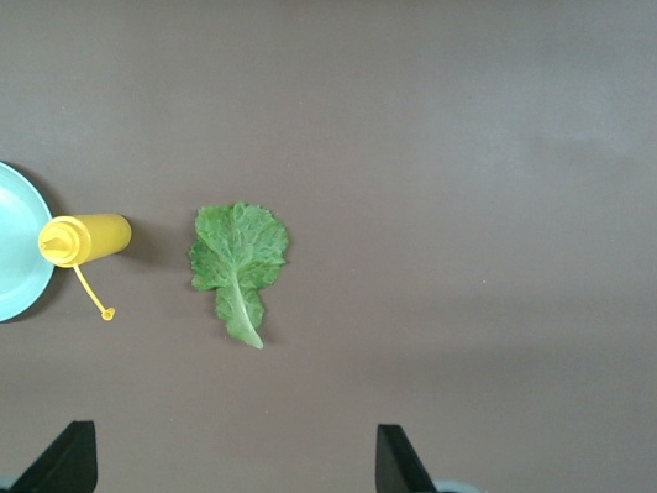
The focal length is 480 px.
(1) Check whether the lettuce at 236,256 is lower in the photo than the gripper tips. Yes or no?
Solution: No
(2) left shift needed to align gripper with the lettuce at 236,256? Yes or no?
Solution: Yes
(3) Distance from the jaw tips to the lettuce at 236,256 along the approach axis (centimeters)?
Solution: Roughly 40.0 centimeters
